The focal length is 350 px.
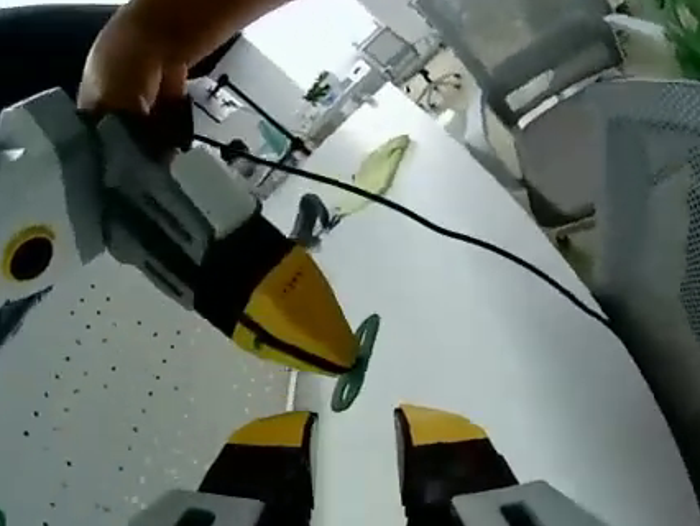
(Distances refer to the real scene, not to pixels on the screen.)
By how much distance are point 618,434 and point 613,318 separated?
10.2 centimetres

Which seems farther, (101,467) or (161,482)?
(161,482)

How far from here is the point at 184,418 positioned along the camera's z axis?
1.147 feet

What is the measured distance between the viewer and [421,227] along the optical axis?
0.554 meters

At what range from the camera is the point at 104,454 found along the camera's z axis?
0.244 m

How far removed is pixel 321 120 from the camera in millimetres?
3159

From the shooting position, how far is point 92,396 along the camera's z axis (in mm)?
271

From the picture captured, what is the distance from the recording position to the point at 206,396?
1.289ft

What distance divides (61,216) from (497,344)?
346mm

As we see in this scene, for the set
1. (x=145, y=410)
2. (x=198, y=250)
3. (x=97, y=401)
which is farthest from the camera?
(x=145, y=410)

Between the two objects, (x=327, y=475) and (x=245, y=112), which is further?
(x=245, y=112)

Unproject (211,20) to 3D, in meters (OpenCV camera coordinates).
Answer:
(-0.073, -0.127, 0.139)

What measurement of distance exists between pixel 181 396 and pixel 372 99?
1653mm

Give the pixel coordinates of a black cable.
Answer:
(470, 240)

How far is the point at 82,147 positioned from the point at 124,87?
0.143ft

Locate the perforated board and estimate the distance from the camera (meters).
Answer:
(92, 406), 0.265 meters

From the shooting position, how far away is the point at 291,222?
1203mm

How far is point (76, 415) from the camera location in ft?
0.800

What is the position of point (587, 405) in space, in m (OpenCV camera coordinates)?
(0.182, 0.111, 0.205)
